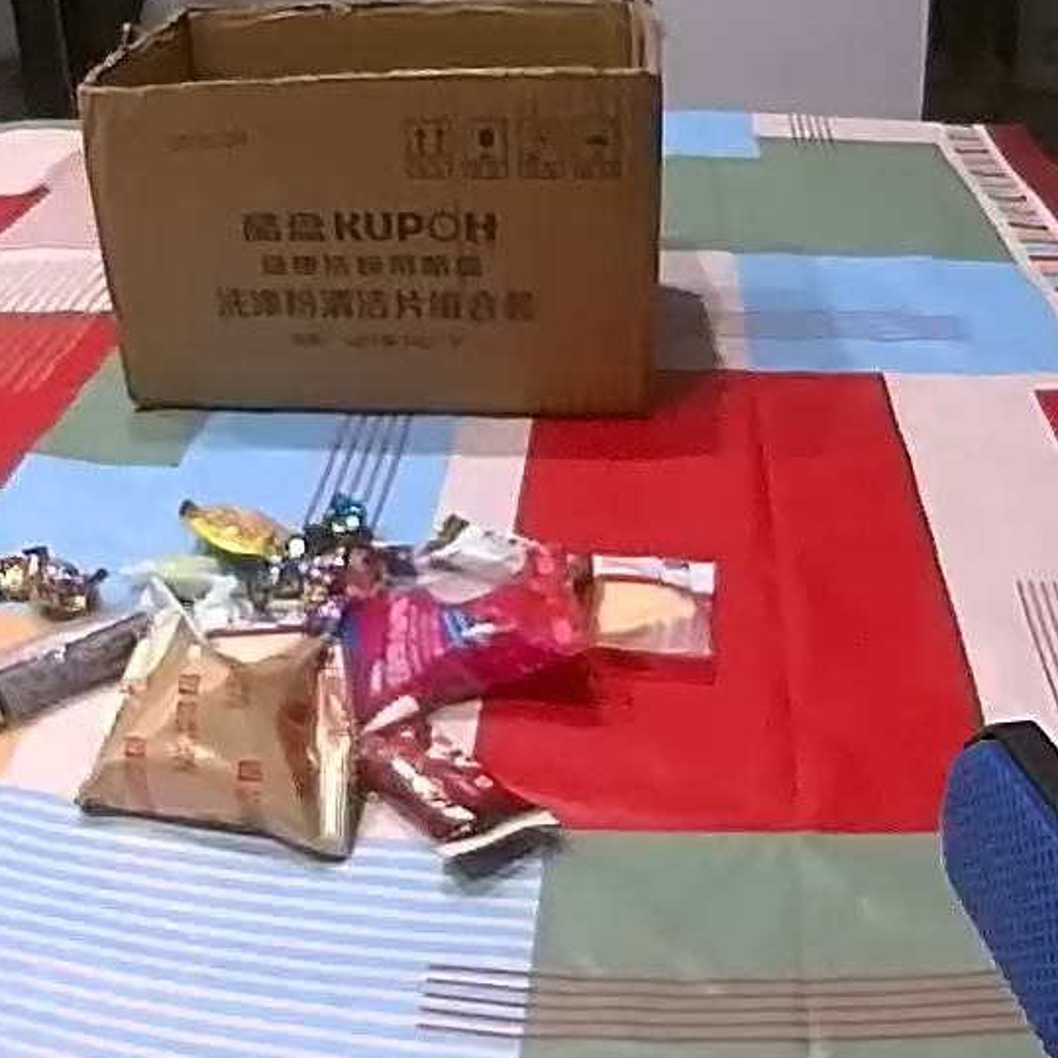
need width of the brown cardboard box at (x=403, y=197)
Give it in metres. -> 0.228 m
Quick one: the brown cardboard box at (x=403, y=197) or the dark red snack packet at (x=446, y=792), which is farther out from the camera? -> The brown cardboard box
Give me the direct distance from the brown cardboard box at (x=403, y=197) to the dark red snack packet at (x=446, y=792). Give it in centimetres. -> 23.9 cm
